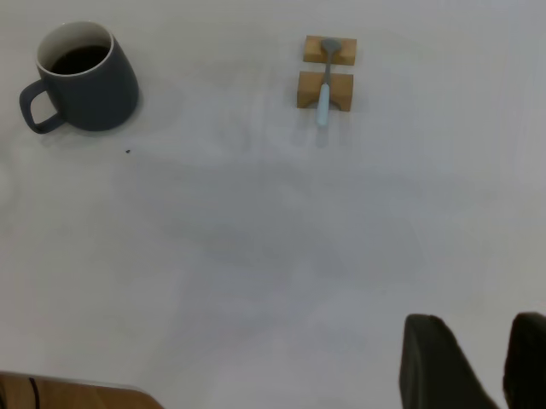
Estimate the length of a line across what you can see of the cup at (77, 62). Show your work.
Physical size: about 10.9 cm
Opposite edges: (76, 22), (80, 129)
Size in pixels = sqrt((80 - 76)^2 + (129 - 22)^2) = 107 px
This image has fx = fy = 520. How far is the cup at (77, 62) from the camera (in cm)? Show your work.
Distance from the camera = focal length * physical size / size in pixels = 520 * 10.9 / 107 = 53.0 cm
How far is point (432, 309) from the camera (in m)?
0.472
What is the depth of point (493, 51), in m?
0.621
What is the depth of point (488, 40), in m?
0.629
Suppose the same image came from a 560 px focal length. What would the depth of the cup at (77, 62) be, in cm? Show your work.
Distance from the camera = focal length * physical size / size in pixels = 560 * 10.9 / 107 = 57.0 cm
